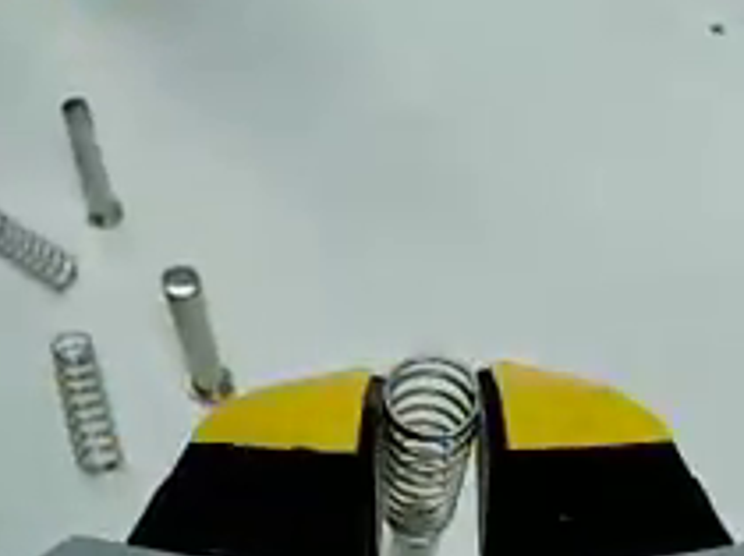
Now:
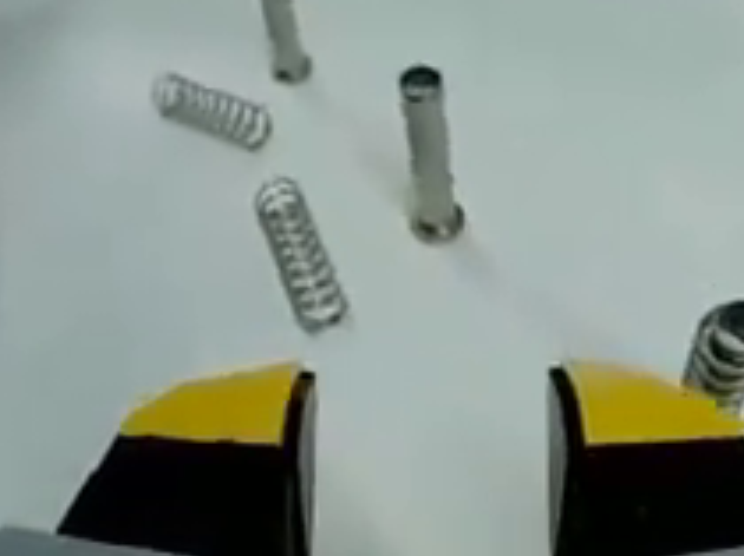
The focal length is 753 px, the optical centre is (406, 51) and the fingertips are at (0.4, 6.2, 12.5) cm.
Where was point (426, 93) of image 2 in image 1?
[187, 292]
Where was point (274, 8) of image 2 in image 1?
[86, 161]
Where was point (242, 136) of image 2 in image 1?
[50, 277]
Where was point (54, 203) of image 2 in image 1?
out of view
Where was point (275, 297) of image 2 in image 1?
[61, 440]
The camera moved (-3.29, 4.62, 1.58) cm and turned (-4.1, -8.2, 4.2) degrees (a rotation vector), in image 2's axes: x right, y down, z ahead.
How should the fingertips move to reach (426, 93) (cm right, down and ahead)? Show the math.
In image 1: (187, 292)
Lens distortion: too large to triangulate
Depth: about 19.3 cm
Right of the camera = (x - centre x) * depth / focal length = (426 - 406) * 19.3 / 753 = 0.5 cm
Down from the camera = (y - centre y) * depth / focal length = (93 - 51) * 19.3 / 753 = 1.1 cm
Offset = (right, down, depth) - fingertips = (0.5, 1.1, 19.3) - (0.4, 6.2, 12.5) = (0.1, -5.1, 6.8) cm
Would closing now pinch that exact spot? no
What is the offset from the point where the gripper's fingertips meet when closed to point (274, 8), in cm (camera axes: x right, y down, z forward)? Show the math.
In image 1: (86, 161)
Lens distortion: too large to triangulate
Depth: about 27.8 cm
Right of the camera = (x - centre x) * depth / focal length = (274 - 406) * 27.8 / 753 = -4.9 cm
Down from the camera = (y - centre y) * depth / focal length = (8 - 51) * 27.8 / 753 = -1.6 cm
Offset = (right, down, depth) - fingertips = (-4.9, -1.6, 27.8) - (0.4, 6.2, 12.5) = (-5.3, -7.8, 15.3) cm
Would closing now pinch that exact spot? no
